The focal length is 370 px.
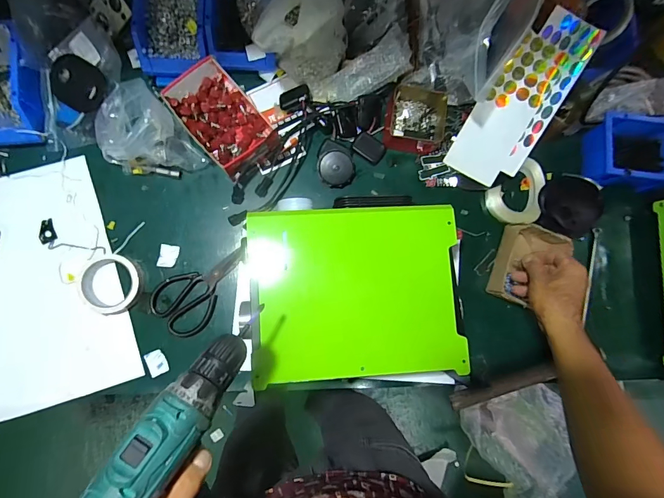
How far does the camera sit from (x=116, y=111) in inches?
24.26

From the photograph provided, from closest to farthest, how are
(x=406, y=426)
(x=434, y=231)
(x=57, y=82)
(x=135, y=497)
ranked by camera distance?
(x=135, y=497), (x=434, y=231), (x=57, y=82), (x=406, y=426)

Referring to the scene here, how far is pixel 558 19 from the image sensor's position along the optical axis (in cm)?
59.5

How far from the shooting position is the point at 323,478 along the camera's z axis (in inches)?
19.59

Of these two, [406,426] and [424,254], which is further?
[406,426]

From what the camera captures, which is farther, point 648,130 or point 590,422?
point 648,130

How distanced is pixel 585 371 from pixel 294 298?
0.373 meters

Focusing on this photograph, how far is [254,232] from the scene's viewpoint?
51.6cm

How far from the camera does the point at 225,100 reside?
2.117ft

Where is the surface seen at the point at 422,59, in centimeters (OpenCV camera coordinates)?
(15.9, -33.4, 65.0)

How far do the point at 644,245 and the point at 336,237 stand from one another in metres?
0.621

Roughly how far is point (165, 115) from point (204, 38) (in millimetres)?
146

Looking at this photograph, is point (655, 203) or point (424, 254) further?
point (655, 203)

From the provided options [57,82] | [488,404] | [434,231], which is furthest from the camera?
[488,404]

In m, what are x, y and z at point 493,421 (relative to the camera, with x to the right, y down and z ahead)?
(0.485, 0.517, 1.102)

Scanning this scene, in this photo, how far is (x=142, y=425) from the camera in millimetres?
297

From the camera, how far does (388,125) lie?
0.680 metres

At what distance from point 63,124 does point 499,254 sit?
2.644 ft

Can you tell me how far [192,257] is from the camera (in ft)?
2.100

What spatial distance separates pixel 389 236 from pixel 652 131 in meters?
0.539

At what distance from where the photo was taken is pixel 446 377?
24.34 inches

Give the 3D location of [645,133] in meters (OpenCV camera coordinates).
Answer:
(0.566, -0.208, 0.663)

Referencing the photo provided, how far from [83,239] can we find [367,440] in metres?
0.597
